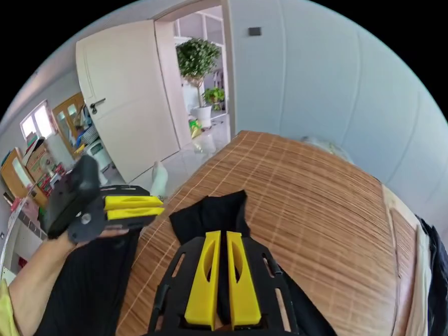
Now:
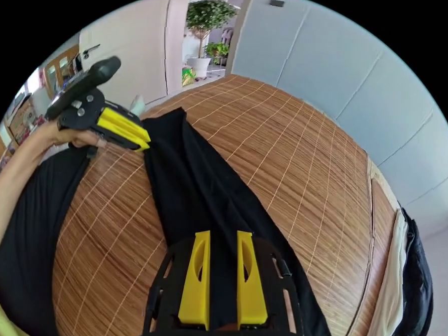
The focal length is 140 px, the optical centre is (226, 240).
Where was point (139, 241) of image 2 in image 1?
out of view
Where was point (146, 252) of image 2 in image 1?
out of view
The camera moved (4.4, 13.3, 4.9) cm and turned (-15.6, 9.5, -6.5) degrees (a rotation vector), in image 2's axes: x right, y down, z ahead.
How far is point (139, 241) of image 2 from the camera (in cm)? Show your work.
Same point in image 1: out of view, so can't triangulate
Depth by eye ≈ 23.3 cm
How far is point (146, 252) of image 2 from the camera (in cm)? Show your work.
Same point in image 1: out of view, so can't triangulate
Depth by eye ≈ 23.1 cm
